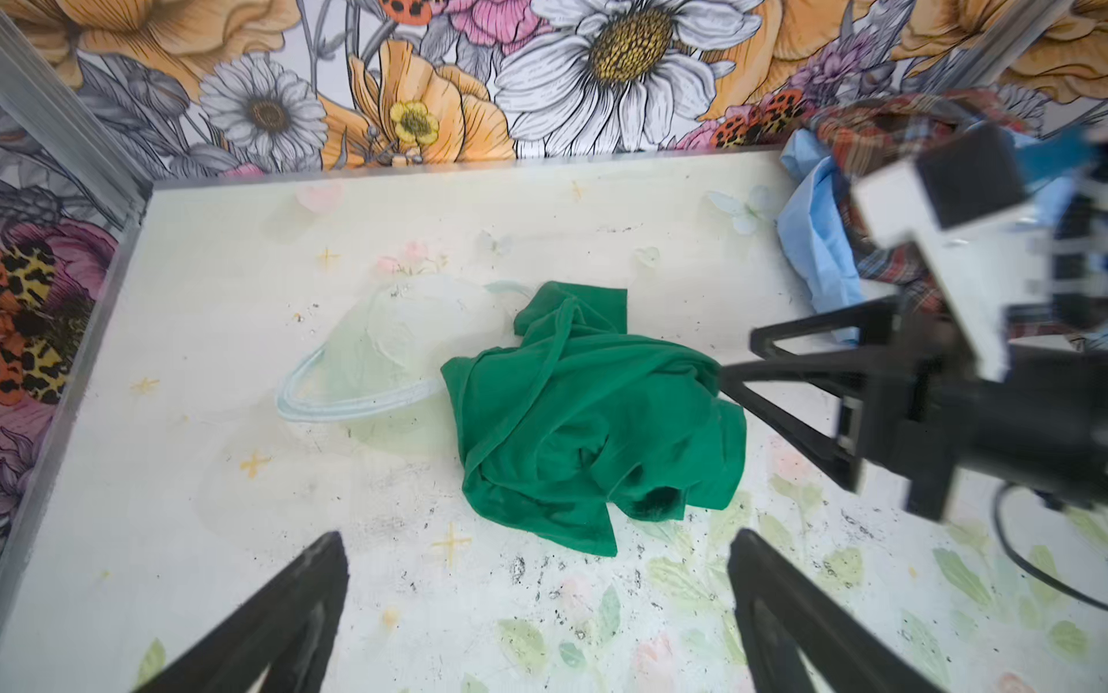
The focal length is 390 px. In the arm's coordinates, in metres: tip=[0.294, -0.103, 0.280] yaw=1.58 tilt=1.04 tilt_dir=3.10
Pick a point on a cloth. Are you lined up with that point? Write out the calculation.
Cloth: pixel (594, 417)
Where the gripper would land if lowered vertically: (509, 589)
Gap right in the image ≈ 0.060 m
Gap up in the image ≈ 0.102 m
Image right, in the arm's axes = (cos(yaw), sin(yaw)) = (cos(1.58), sin(1.58)) = (-0.009, 1.000)
Image up, in the arm's axes = (-sin(yaw), cos(yaw)) = (-1.000, -0.009)
Move = gap right · image right + gap up · image up = 0.060 · (-0.009, 1.000) + 0.102 · (-1.000, -0.009) = (-0.103, 0.059) m
Goal = tip + move = (0.294, -0.103) + (-0.103, 0.059) = (0.191, -0.044) m
Length of the move = √((-0.103)² + 0.059²) = 0.119 m
Lined up (within 0.02 m)? 0.119 ≥ 0.02, so no
